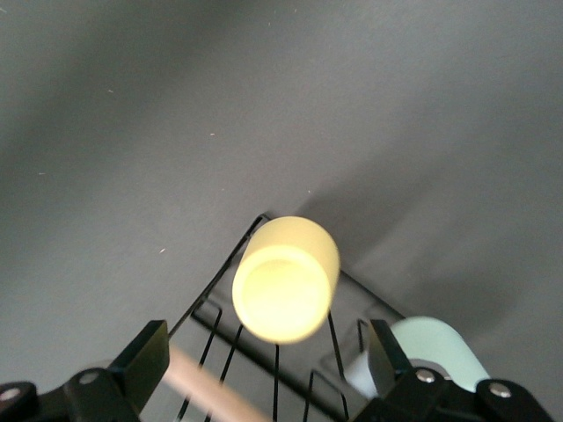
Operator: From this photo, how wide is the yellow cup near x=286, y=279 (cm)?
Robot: 5.5 cm
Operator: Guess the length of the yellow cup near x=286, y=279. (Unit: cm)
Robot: 8.3 cm
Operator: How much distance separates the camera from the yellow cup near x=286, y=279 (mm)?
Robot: 190 mm
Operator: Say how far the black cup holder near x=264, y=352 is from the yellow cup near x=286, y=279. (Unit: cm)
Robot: 20.4 cm
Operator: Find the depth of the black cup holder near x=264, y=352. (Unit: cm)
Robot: 36.0 cm
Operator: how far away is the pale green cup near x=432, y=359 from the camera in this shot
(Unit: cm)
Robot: 22.8 cm
